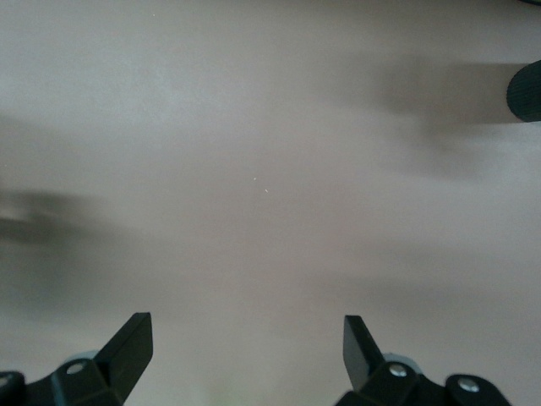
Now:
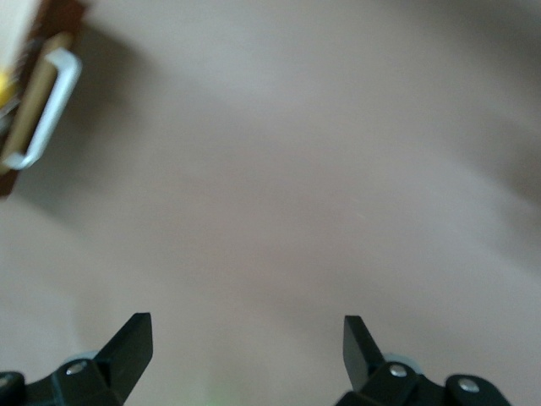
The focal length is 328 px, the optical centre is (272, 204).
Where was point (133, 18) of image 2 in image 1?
[0, 101]
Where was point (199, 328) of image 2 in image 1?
[173, 353]
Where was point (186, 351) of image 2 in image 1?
[171, 378]
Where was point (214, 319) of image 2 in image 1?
[182, 339]
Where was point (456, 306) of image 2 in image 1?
[391, 241]
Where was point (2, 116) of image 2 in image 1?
out of view
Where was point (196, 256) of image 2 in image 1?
[142, 288]
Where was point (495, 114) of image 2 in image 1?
[345, 54]
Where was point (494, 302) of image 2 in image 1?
[424, 222]
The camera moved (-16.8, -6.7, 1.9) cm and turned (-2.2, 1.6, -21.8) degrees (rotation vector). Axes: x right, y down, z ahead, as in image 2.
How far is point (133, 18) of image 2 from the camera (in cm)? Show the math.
Match in image 1: (0, 101)
Lens distortion: small
Without the rotation = (0, 101) rotated by (2.2, -1.6, 21.8) degrees = (42, -15)
Disparity in x = 42 - 133 = -91 px
Pixels from centre = 42 - 272 = -230 px
Depth = (focal length × move right - pixels from centre × move ahead) / disparity = (328 × (-16.8) - (-230) × 1.9) / (-91) = (-5510.4 - (-437)) / (-91) = -5073.4 / (-91) = 55.8 cm
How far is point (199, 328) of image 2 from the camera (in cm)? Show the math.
Match in image 1: (173, 353)
Lens distortion: small
Without the rotation = (173, 353) rotated by (2.2, -1.6, 21.8) degrees = (119, 291)
Disparity in x = 119 - 199 = -80 px
Pixels from centre = 119 - 272 = -153 px
Depth = (focal length × move right - pixels from centre × move ahead) / disparity = (328 × (-16.8) - (-153) × 1.9) / (-80) = (-5510.4 - (-290.7)) / (-80) = -5219.7 / (-80) = 65.2 cm
